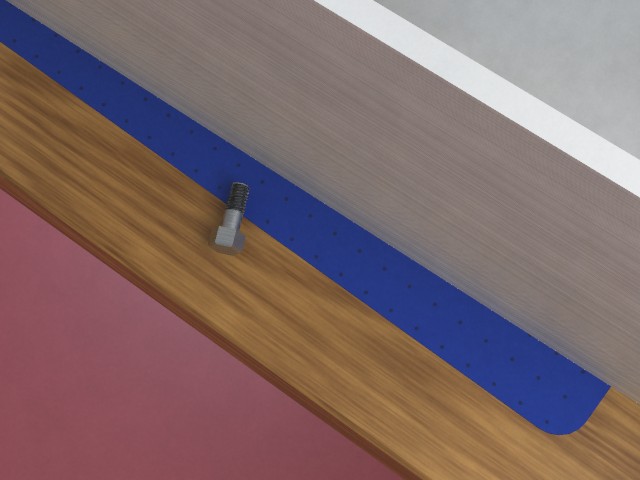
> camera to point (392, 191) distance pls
0.525 m
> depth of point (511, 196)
0.461 m
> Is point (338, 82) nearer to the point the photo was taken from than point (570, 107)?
yes
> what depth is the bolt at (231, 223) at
0.574 m
